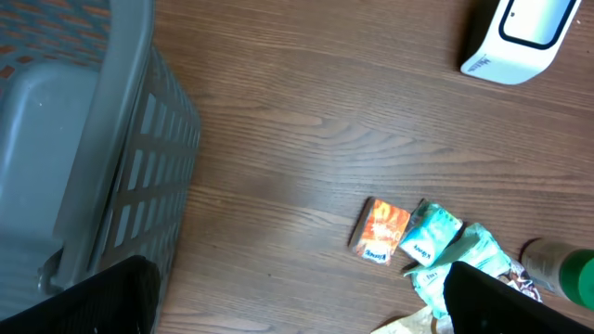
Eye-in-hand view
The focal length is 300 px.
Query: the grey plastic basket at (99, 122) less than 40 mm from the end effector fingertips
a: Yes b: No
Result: b: No
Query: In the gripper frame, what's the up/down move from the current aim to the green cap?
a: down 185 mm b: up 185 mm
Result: a: down 185 mm
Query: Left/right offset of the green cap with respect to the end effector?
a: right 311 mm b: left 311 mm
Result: a: right 311 mm
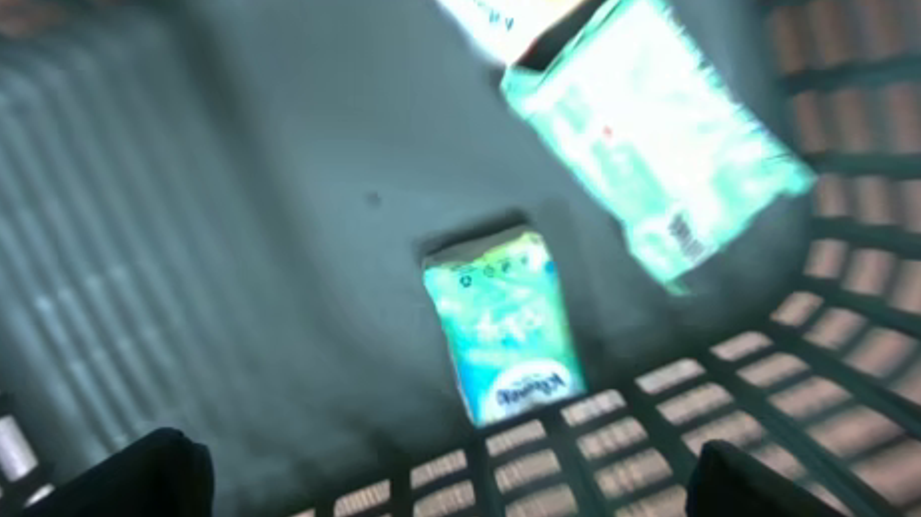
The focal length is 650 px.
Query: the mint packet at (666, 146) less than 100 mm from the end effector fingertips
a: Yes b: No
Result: b: No
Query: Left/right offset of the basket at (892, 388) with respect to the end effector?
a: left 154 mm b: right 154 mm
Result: b: right 154 mm
